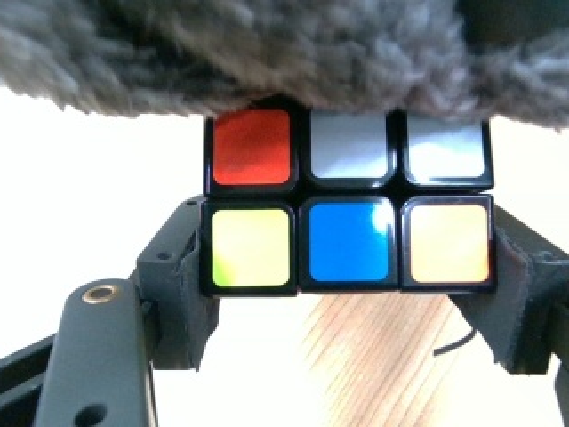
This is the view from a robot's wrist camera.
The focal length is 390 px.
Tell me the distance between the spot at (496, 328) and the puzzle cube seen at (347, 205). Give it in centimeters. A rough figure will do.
Looks like 4 centimeters.
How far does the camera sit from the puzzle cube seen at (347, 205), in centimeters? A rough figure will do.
8 centimeters, roughly.
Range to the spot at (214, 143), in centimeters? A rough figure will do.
About 8 centimeters from the camera.
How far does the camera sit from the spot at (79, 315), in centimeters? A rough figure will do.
Close to 6 centimeters.
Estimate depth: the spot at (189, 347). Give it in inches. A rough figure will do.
It's 3 inches away.
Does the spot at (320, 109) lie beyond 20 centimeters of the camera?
No.
